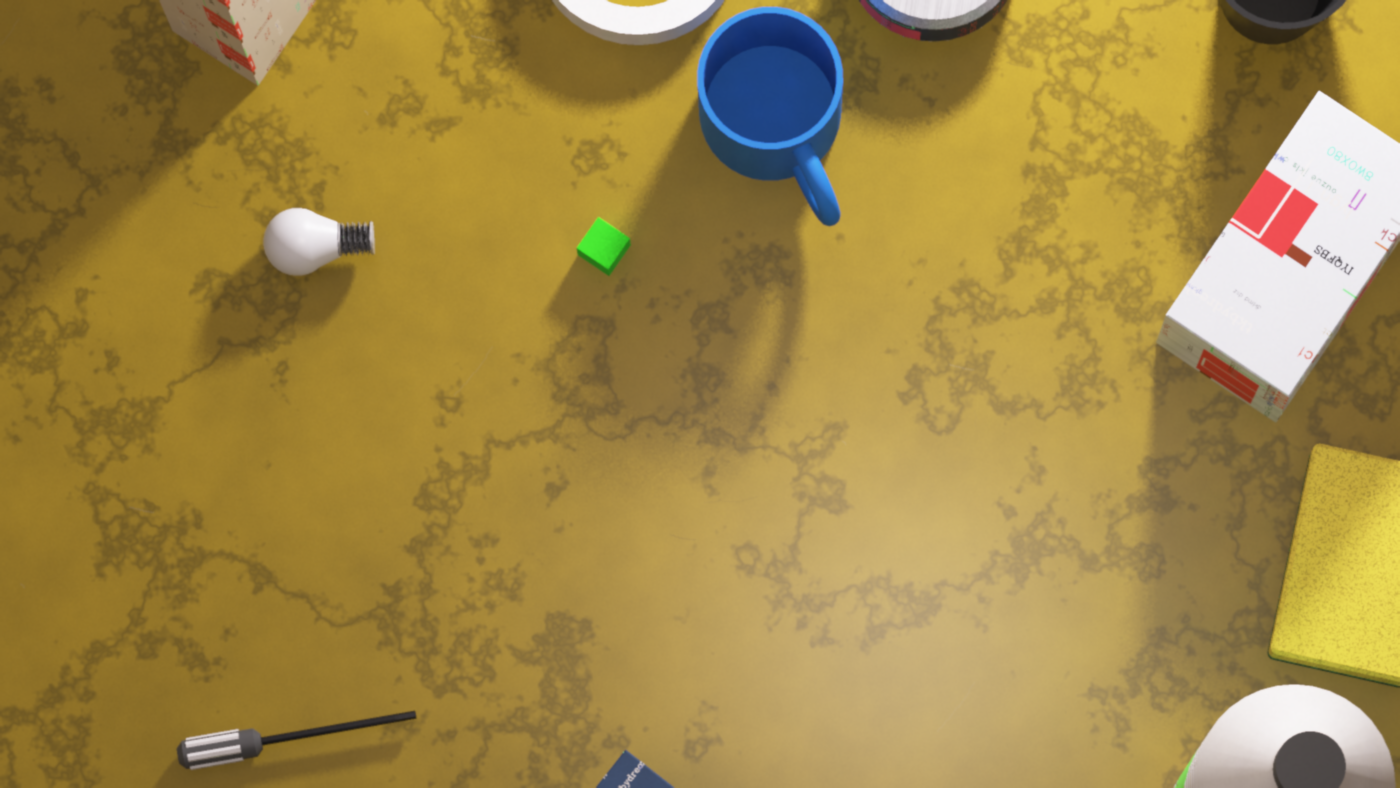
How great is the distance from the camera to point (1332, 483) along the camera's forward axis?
289.6cm

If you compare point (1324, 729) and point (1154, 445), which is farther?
point (1154, 445)

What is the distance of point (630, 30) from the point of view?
2936 millimetres

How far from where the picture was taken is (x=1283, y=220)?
286.4 cm

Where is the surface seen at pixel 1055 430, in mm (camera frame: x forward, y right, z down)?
(2926, 172, 18)

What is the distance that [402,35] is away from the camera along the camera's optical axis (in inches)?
116.61

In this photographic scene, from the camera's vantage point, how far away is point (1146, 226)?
2942 mm

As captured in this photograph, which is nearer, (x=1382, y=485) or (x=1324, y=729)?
(x=1324, y=729)

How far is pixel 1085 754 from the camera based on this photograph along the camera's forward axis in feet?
9.52

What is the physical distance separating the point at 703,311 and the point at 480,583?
0.17 metres

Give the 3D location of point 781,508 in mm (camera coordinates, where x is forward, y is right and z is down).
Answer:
(2921, 39, 55)

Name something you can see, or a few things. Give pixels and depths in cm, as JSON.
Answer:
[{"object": "mug", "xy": [773, 100], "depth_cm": 295.0}, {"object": "screwdriver", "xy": [253, 741], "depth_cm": 289.1}]

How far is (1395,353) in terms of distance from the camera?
2930 mm

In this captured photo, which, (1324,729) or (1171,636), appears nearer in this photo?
(1324,729)

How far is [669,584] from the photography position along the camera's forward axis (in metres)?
2.92

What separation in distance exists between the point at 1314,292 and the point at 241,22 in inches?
20.49

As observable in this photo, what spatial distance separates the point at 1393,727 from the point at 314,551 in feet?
1.72

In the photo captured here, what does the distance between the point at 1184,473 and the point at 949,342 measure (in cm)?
13.0
